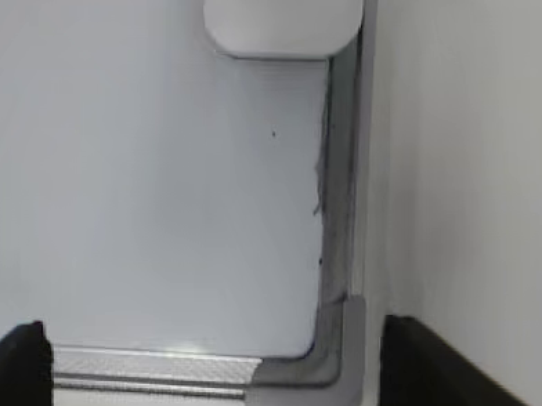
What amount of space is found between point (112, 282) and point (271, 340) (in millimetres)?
72

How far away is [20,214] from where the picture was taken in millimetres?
287

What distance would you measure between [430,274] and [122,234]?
0.13m

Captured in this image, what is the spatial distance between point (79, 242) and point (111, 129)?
0.05 metres

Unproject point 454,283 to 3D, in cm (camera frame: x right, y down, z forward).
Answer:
(7.7, 3.4, 29.5)

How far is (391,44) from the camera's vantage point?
0.991 ft

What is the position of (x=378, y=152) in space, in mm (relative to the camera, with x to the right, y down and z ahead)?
(46, -22, 298)

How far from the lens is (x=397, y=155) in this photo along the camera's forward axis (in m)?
0.30

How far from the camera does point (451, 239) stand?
29.6 cm

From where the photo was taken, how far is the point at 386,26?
303 mm

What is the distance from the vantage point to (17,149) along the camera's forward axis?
0.951ft

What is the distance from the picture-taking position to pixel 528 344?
0.29 meters

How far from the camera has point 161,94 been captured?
29.3 centimetres

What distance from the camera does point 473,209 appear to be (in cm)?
29.7

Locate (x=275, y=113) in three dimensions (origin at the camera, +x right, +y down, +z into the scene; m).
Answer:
(0.002, -0.038, 0.294)

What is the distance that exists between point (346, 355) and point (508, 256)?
81 mm

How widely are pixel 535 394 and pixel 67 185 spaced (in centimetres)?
21.7
